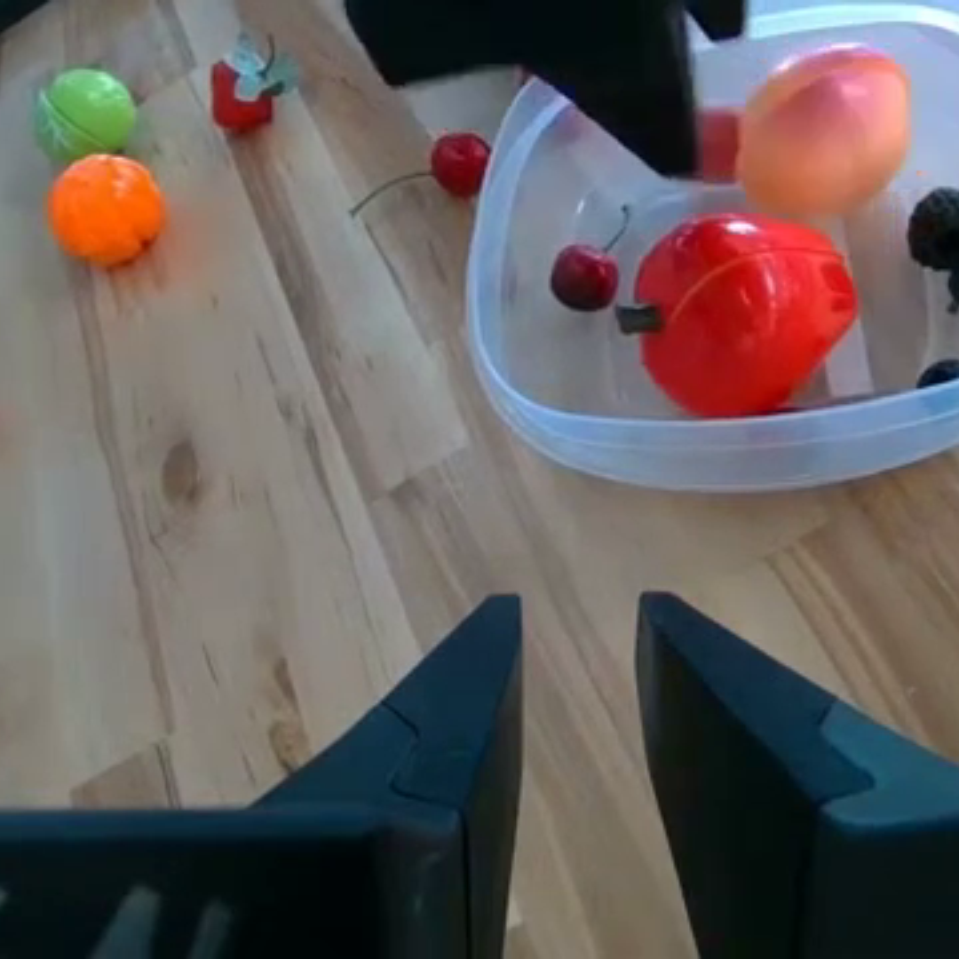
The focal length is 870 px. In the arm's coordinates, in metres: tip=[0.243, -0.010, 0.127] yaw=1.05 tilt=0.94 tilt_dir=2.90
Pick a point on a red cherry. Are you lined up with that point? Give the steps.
Red cherry: pixel (587, 270)
Where the gripper would land if lowered straight down: (733, 814)
Offset right in the picture: about -0.025 m
Offset up in the picture: about 0.180 m
Picture right, in the arm's axes = (cos(yaw), sin(yaw)) = (cos(1.05), sin(1.05)) = (0.498, 0.867)
Picture up, in the arm's axes = (-sin(yaw), cos(yaw)) = (-0.867, 0.498)
Move = offset right * picture right + offset up * picture up = -0.025 * (0.498, 0.867) + 0.180 * (-0.867, 0.498) = (-0.169, 0.068) m
Goal = tip + move = (0.243, -0.010) + (-0.169, 0.068) = (0.074, 0.058) m
Distance to move = sqrt((-0.169)^2 + 0.068^2) = 0.182 m
Lined up (within 0.02 m)? 0.182 >= 0.02, so no
